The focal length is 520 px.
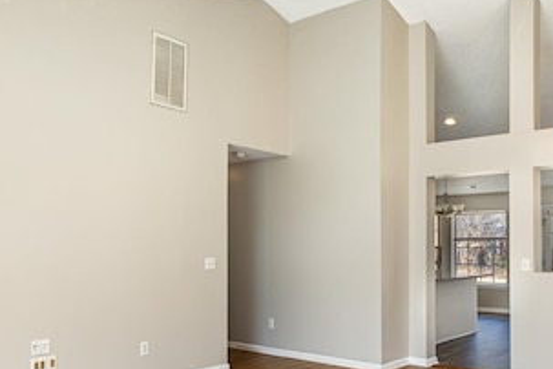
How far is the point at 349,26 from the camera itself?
608 centimetres

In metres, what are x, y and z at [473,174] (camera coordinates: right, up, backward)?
(2.12, 0.08, -5.58)

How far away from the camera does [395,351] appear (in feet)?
18.1

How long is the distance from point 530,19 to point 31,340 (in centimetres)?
544

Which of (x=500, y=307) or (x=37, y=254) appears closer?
(x=37, y=254)

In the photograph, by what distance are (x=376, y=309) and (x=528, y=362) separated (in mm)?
1584

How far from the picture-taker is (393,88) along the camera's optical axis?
5925 mm

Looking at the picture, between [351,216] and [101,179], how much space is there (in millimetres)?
2590

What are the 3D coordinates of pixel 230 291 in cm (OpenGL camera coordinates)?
(-60, -145, -687)

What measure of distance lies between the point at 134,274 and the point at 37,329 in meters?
0.93

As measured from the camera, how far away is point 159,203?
16.5 feet

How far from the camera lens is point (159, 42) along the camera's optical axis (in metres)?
5.20

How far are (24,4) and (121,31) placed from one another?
79 centimetres

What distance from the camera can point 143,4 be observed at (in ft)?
16.8

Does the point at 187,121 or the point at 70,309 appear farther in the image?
the point at 187,121

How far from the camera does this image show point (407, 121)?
6.10 meters

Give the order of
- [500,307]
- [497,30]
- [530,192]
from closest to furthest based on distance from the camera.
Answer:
[530,192] < [497,30] < [500,307]

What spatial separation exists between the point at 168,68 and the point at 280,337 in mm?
3250

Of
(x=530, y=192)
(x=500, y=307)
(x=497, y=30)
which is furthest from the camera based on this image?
(x=500, y=307)

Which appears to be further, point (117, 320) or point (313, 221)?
point (313, 221)

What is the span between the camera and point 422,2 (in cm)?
597

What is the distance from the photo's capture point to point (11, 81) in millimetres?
4218

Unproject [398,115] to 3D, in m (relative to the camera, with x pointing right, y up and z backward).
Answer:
(1.38, 0.73, -5.97)
